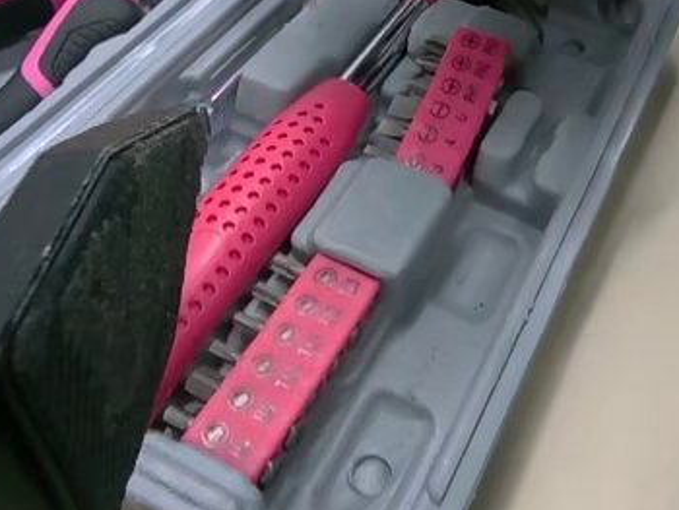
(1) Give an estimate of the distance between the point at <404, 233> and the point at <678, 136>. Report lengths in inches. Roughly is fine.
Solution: Best guess: 4 inches.
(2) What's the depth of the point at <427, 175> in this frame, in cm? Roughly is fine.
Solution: It's roughly 17 centimetres from the lens.
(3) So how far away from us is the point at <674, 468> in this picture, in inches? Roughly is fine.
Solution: It's about 6 inches away.
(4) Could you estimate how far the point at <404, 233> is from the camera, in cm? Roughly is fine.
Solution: 16 centimetres or so.
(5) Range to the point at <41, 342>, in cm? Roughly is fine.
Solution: Approximately 6 centimetres.
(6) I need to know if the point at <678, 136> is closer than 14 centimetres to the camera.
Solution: no
